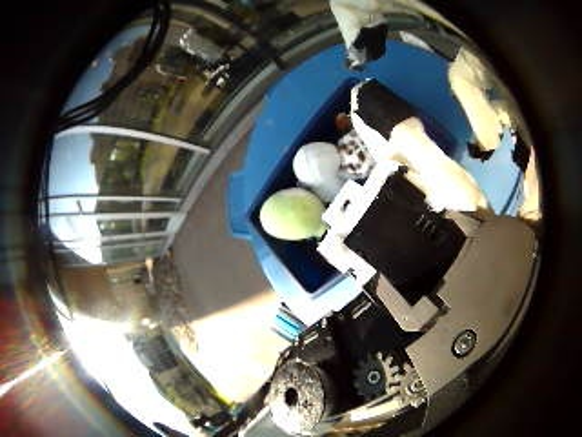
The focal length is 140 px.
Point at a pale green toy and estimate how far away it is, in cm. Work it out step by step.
Location: (290, 215)
Edges: (292, 188), (292, 239)
Size in pixels = 239 - 188 = 51 px
Real size ~ 9.4 cm
Depth = focal length * real size / size in pixels = 140 * 9.4 / 51 = 25.8 cm
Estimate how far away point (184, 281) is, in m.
2.729
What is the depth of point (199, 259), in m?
2.152
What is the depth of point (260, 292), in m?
1.465
